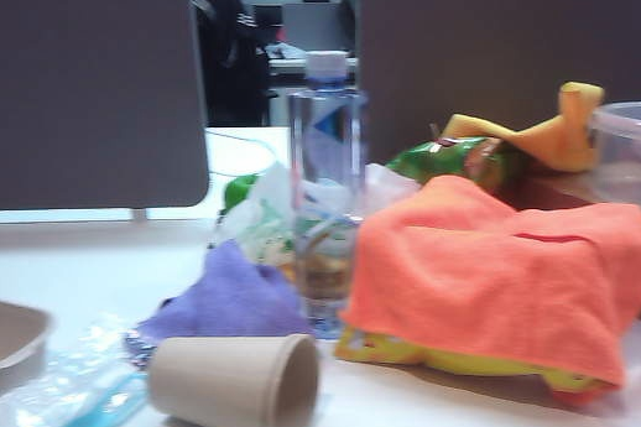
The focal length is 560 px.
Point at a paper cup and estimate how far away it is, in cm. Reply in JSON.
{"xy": [245, 388], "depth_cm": 31.9}
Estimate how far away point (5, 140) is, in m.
0.651
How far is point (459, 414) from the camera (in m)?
0.382
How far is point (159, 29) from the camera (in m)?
0.603
